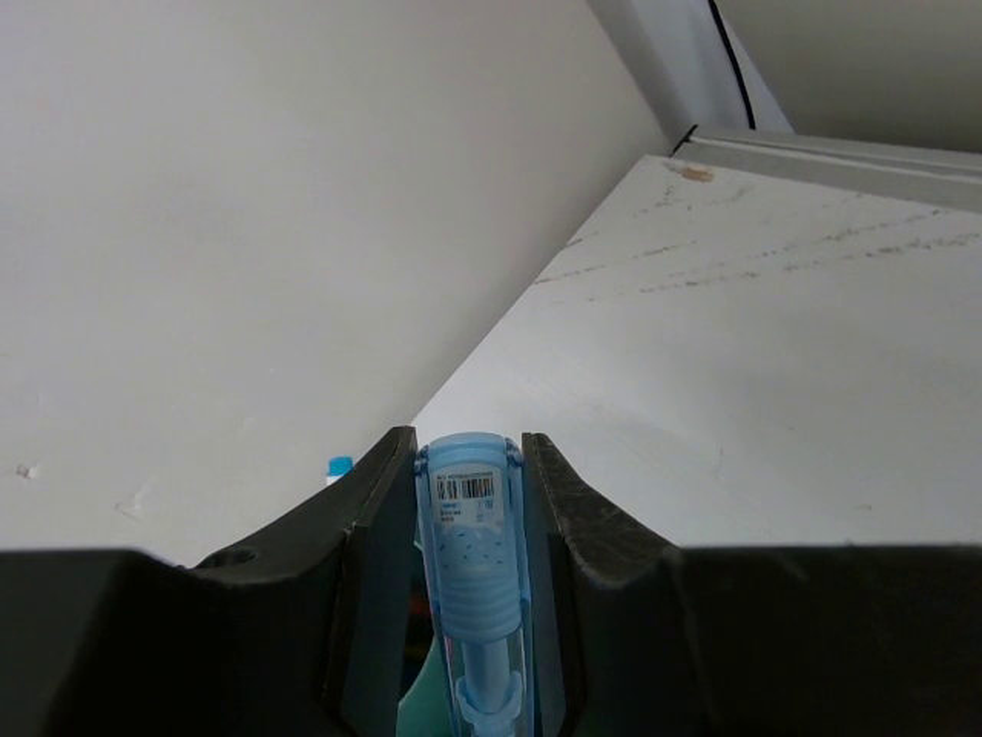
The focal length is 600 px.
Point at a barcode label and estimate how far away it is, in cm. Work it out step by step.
Position in the image: (451, 490)
Edge pixels: (437, 488), (493, 486)
Span in pixels = sqrt((493 - 437)^2 + (488 - 486)^2) = 56 px
True span ≈ 1.2 cm
Distance = focal length * true span / span in pixels = 600 * 1.2 / 56 = 12.9 cm
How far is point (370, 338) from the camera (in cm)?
42.0
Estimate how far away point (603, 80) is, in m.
0.432
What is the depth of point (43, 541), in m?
0.369
